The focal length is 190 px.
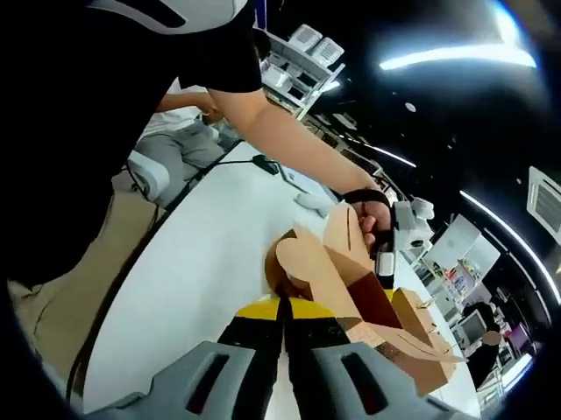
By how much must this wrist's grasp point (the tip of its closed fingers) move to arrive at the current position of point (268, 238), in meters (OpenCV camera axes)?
(-0.036, -0.012, 0.169)

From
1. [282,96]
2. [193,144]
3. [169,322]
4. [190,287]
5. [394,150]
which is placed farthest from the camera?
[394,150]

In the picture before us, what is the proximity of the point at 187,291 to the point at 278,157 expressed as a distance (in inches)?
9.31

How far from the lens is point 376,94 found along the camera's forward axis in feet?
9.12

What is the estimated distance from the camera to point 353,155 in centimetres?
84.5

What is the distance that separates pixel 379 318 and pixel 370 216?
0.14 meters

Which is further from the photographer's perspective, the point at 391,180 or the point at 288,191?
the point at 391,180

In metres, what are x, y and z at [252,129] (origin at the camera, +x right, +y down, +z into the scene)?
(-0.051, -0.134, 0.279)

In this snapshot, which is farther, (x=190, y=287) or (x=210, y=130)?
(x=210, y=130)

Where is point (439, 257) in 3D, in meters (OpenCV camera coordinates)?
(3.824, 1.142, 3.251)

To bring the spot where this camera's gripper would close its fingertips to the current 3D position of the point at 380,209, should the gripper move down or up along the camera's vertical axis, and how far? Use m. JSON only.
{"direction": "up", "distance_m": 0.058}

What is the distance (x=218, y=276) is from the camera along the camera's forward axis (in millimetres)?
177

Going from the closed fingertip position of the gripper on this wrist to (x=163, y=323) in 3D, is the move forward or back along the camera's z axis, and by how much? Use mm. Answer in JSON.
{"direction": "back", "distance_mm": 27}

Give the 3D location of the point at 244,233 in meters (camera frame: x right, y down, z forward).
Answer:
(-0.058, 0.032, 0.268)

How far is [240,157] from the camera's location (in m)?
0.56

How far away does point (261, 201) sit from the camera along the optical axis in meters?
0.39

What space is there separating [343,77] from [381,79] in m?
1.09

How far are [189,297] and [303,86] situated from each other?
141.73 inches

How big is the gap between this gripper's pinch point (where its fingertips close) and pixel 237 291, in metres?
0.08

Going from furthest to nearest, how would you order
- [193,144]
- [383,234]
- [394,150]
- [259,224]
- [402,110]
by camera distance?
[394,150], [402,110], [193,144], [259,224], [383,234]

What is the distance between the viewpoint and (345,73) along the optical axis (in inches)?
110.85

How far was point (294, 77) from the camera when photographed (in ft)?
9.30

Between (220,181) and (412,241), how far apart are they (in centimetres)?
36.4

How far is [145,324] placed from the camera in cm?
9.0

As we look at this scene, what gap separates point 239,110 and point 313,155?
13.9 cm

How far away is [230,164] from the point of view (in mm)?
450

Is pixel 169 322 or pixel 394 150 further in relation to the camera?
pixel 394 150
